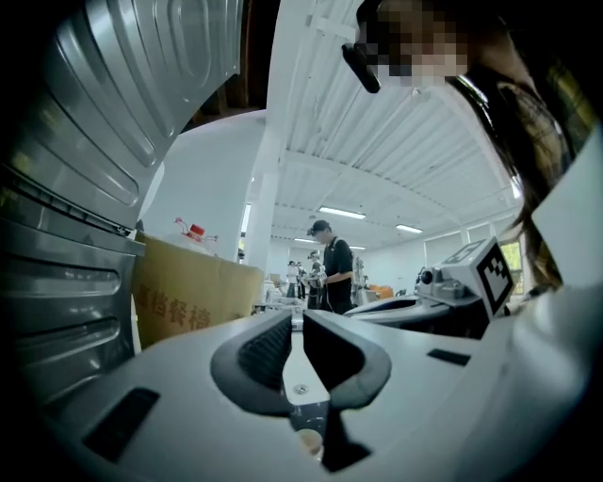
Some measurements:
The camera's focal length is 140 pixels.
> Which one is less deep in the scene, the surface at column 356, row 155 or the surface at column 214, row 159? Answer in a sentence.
Between the surface at column 356, row 155 and the surface at column 214, row 159, the one that comes first in depth is the surface at column 214, row 159.
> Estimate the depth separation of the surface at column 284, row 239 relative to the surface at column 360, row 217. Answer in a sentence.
From the viewpoint, the surface at column 284, row 239 is farther than the surface at column 360, row 217 by approximately 124 centimeters.
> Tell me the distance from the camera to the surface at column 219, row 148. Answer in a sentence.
Judging by eye, the surface at column 219, row 148 is 106 centimeters from the camera.
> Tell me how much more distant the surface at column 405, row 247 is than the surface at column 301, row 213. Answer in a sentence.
The distance from the camera to the surface at column 405, row 247 exceeds that to the surface at column 301, row 213 by 68 centimeters.
